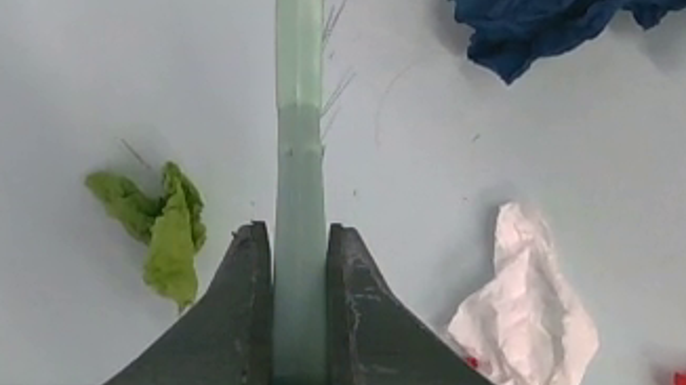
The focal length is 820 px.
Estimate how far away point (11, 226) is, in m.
0.474
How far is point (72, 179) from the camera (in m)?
0.464
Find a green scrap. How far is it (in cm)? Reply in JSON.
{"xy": [169, 221], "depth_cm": 41.1}
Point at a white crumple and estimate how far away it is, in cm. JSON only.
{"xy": [525, 327], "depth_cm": 39.3}
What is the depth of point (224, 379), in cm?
7.8
